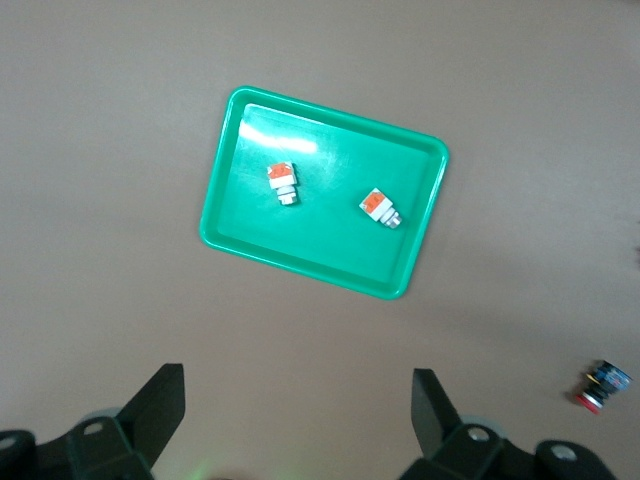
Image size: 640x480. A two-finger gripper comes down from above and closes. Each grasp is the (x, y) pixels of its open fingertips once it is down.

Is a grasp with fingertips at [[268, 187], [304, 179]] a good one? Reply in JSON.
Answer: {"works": true}

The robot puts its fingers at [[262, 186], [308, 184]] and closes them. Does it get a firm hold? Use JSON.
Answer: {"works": true}

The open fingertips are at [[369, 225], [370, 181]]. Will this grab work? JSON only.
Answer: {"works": true}

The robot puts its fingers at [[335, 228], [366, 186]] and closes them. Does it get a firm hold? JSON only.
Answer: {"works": false, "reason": "slips"}

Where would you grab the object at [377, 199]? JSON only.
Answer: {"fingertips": [[368, 223], [394, 196]]}

